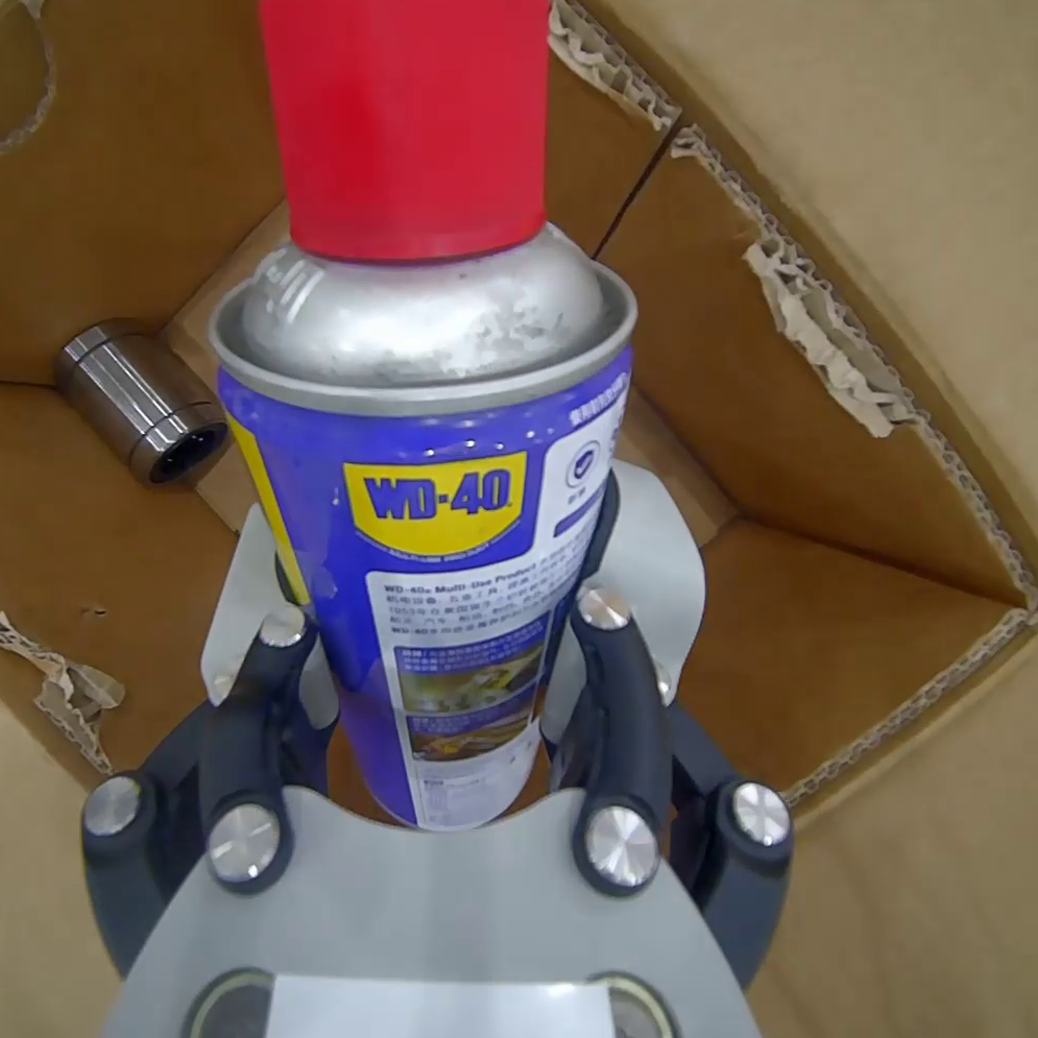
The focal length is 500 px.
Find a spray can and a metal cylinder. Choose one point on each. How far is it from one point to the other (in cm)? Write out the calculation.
Spray can: pixel (430, 472), depth ≈ 6.0 cm
Metal cylinder: pixel (138, 403), depth ≈ 23.0 cm
Offset across the image ≈ 14.9 cm
Depth offset = 23.0 - 6.0 = 17.0 cm
Distance = √(offset across the image² + depth offset²) = √(14.9² + 17.0²) = 22.6 cm
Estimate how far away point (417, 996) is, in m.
0.04
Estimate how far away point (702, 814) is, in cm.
7.1
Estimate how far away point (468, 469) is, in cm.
6.0
